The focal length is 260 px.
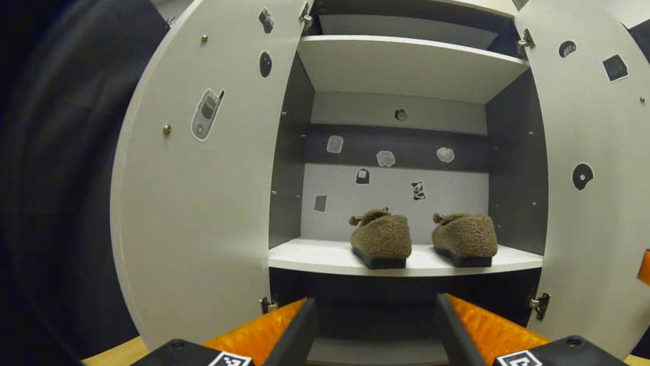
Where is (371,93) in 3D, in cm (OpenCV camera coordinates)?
(11.8, -27.8, 63.9)

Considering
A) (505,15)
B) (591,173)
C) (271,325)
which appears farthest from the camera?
(505,15)

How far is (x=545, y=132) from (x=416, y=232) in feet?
1.39

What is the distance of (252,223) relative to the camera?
323mm

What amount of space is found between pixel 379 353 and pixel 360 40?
653 millimetres

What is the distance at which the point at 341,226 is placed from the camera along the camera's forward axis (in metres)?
0.65

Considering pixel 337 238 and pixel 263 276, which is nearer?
pixel 263 276

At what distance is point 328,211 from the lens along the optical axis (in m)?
0.66

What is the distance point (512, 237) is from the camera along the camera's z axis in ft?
1.41

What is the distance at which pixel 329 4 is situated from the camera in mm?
463

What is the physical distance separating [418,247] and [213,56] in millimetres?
544

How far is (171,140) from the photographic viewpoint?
0.547ft

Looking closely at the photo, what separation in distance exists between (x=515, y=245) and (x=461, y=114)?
1.382 feet

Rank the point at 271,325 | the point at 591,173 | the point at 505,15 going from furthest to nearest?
the point at 505,15 > the point at 591,173 > the point at 271,325

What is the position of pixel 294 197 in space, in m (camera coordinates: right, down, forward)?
(-0.073, 0.038, 0.589)

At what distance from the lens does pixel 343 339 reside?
1.301 feet

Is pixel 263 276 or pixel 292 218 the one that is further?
pixel 292 218

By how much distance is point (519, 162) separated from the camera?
0.42 metres

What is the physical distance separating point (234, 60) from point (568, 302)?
0.57m

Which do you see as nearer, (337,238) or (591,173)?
(591,173)

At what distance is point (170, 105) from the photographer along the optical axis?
0.519 ft

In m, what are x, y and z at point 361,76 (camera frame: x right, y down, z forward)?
(0.078, -0.293, 0.558)

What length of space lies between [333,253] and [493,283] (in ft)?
1.32
